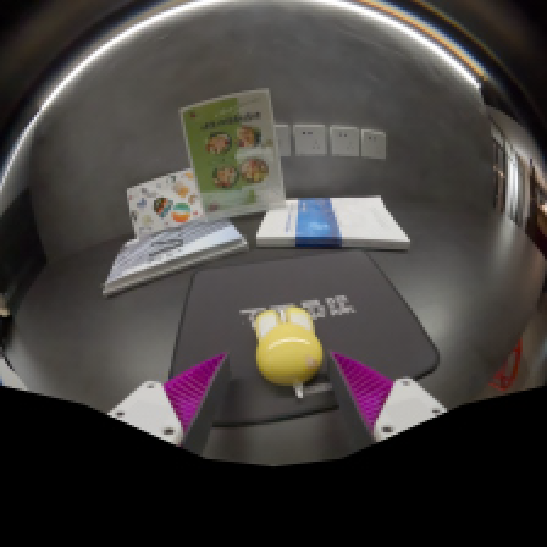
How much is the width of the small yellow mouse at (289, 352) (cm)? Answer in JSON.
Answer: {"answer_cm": 5.4}
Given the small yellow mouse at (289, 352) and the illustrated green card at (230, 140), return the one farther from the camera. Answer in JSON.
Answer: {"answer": "illustrated green card"}
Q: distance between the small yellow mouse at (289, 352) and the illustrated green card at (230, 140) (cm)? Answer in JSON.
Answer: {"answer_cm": 46.1}
